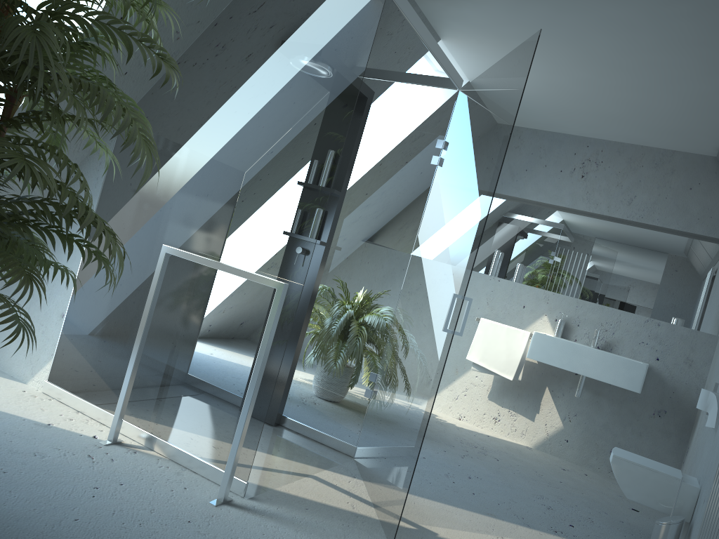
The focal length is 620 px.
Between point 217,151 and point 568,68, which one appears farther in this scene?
point 568,68

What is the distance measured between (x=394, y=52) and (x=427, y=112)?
0.58 meters

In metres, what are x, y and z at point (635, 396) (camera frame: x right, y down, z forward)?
(2.05, 0.94, 4.63)

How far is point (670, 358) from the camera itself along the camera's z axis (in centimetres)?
456

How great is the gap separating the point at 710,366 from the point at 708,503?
234 cm

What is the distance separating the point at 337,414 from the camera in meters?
3.42

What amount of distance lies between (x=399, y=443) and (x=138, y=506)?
105cm

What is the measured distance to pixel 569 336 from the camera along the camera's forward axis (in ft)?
16.0

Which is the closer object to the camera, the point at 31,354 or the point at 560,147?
the point at 31,354

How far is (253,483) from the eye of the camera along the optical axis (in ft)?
8.57

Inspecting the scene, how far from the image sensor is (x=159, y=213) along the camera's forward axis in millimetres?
2803

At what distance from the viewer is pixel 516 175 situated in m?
5.20

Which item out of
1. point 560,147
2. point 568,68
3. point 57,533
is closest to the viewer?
point 57,533

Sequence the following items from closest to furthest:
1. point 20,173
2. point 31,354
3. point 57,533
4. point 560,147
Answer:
point 20,173
point 57,533
point 31,354
point 560,147

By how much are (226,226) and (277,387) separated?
1.24m

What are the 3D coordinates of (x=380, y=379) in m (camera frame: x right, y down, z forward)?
(0.11, 0.58, 3.26)

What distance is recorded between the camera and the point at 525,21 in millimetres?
3324

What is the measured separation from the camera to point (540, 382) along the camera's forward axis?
4.93m

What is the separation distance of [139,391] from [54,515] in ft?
2.75

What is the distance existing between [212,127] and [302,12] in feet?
2.03

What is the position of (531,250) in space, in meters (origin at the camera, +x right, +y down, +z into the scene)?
(1.44, -0.16, 5.19)

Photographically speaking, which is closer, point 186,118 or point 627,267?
point 186,118

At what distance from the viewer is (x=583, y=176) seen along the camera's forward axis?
16.3 ft
